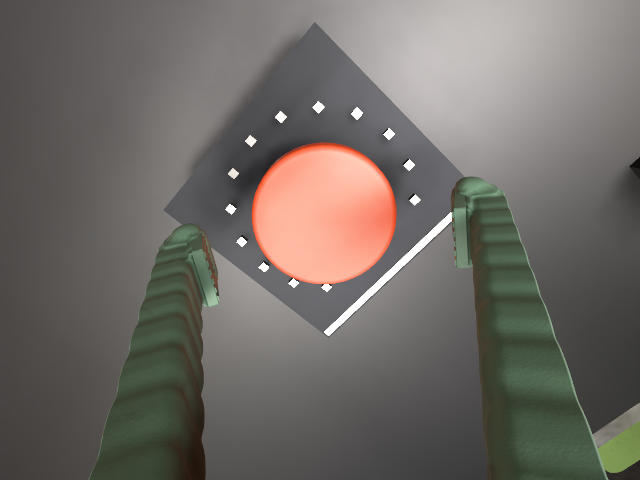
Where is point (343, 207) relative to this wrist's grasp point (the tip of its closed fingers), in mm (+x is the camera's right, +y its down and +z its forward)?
(10, -17, 29)

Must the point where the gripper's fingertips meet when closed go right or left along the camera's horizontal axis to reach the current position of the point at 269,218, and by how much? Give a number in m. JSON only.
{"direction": "left", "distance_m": 0.040}

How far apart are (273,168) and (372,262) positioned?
0.10 m

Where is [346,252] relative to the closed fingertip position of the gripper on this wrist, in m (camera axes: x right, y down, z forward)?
(0.013, 0.013, 0.040)

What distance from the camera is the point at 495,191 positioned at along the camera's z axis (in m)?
0.20

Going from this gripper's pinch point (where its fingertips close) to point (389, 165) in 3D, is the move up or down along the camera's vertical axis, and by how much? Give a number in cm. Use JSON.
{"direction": "up", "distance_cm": 5.3}

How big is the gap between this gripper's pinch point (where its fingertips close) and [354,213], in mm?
37

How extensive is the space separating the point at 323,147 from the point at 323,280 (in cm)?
9.4

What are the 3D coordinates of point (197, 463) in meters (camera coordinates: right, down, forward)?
(-0.031, 0.057, 0.099)

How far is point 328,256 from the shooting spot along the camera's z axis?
274mm

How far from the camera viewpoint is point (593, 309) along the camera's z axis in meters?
0.42

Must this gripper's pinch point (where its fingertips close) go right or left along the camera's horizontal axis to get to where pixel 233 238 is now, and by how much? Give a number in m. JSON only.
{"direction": "left", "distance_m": 0.077}

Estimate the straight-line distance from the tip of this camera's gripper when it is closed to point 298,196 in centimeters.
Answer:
4.1

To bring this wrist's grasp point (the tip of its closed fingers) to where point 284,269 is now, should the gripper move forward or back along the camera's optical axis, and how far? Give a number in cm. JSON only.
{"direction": "forward", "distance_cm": 4.4}

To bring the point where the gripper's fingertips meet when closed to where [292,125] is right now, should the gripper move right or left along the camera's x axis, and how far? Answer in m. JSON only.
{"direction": "left", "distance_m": 0.026}

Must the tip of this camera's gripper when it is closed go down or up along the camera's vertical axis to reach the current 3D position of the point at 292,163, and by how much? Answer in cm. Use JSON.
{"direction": "up", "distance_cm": 4.5}

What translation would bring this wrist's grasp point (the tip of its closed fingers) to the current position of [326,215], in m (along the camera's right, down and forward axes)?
(-0.001, -0.012, 0.030)

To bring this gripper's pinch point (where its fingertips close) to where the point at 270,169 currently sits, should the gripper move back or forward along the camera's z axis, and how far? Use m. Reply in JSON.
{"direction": "forward", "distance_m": 0.021}

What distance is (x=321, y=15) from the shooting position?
0.32 meters

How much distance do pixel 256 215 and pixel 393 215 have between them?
3.66 inches
